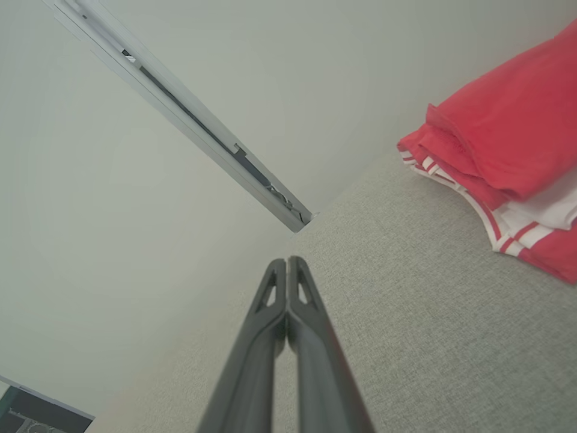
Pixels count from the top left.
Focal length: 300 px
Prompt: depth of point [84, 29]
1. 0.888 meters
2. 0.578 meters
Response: 2. 0.578 meters

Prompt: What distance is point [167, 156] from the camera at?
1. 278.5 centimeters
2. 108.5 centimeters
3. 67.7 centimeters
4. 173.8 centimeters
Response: 3. 67.7 centimeters

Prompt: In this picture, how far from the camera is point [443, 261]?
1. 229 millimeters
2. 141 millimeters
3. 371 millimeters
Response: 1. 229 millimeters

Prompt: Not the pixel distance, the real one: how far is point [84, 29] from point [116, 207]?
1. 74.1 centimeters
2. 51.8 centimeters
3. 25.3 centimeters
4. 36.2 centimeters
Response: 4. 36.2 centimeters

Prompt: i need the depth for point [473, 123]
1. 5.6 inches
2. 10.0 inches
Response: 2. 10.0 inches

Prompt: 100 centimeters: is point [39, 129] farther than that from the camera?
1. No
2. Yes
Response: 1. No

